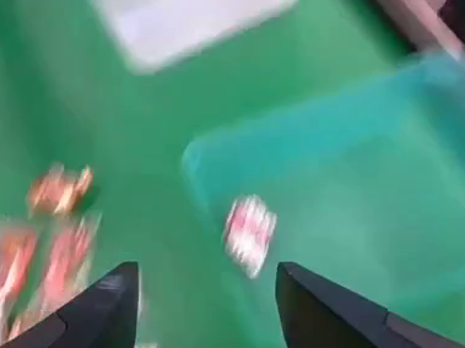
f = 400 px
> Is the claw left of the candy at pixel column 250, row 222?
Yes.
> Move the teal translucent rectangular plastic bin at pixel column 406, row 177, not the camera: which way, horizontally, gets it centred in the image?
Left.
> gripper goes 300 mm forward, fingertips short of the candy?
No.
